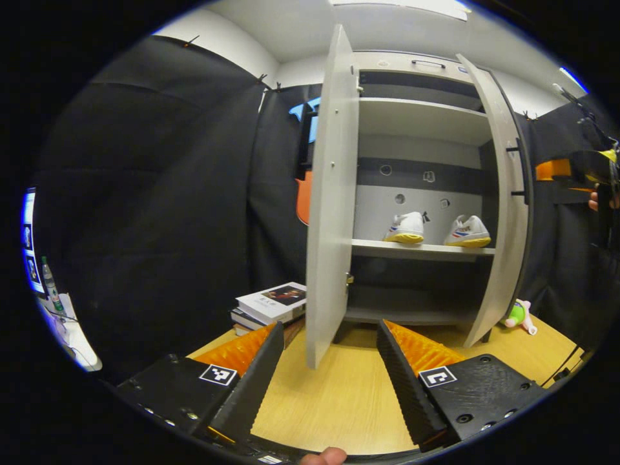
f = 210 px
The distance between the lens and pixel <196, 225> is 74.8 cm.
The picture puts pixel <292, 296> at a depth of 64.7 cm.
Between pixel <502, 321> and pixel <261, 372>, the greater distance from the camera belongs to pixel <502, 321>.
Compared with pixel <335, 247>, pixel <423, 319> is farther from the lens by 7.8 cm.
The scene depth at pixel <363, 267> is 68.3 cm.
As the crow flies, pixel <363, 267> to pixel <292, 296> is 27.0 cm.
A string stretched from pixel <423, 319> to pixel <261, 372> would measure 44.7 cm.
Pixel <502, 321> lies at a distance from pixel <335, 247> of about 65.6 cm.
